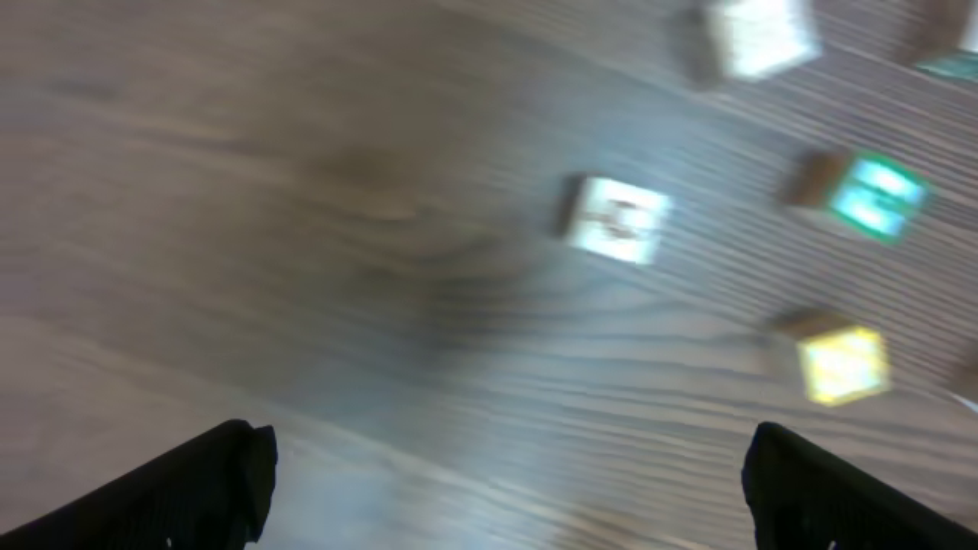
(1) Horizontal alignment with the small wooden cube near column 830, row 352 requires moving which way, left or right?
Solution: right
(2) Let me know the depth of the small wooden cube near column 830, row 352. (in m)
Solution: 0.22
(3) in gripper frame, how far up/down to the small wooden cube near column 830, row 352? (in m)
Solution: down: 0.05
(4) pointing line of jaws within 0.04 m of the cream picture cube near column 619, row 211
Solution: nope
